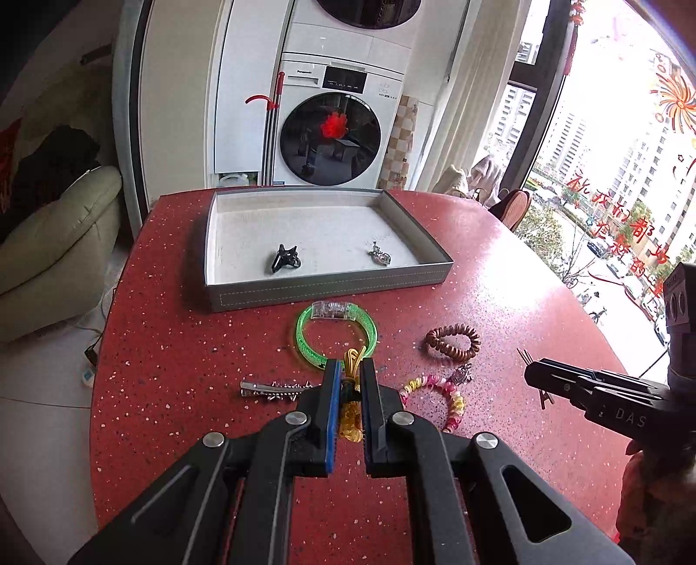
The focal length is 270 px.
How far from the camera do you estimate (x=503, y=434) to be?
0.664 ft

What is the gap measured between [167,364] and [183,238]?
20.0cm

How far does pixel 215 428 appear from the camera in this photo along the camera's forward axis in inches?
6.56

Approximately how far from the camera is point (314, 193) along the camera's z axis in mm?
408

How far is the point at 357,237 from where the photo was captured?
14.74 inches

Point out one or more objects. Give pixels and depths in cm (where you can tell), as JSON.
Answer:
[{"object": "pink-yellow spiral tie", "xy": [440, 400]}, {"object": "brown spiral tie", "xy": [453, 343]}, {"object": "silver trinket", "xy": [379, 257], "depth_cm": 34.0}, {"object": "silver studded clip", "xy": [274, 389], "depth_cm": 19.3}, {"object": "grey tray", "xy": [331, 289], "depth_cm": 27.5}, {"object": "green bangle", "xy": [333, 333]}]

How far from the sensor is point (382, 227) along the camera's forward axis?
41.4cm

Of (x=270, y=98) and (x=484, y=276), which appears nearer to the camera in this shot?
(x=484, y=276)

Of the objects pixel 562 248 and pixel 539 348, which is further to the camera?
pixel 562 248

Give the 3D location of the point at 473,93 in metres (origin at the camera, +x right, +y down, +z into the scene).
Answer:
(0.568, -0.950, 0.881)

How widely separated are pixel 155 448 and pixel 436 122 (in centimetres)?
180.3

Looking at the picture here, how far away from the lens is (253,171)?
3.770 ft

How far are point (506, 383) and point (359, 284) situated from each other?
0.196 m

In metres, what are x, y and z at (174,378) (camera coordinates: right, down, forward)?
(-0.150, 0.069, 0.184)

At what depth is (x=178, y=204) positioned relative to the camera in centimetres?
37.2

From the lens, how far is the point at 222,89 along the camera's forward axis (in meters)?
0.788

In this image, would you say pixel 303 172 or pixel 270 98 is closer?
pixel 270 98

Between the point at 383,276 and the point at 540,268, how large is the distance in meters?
0.406
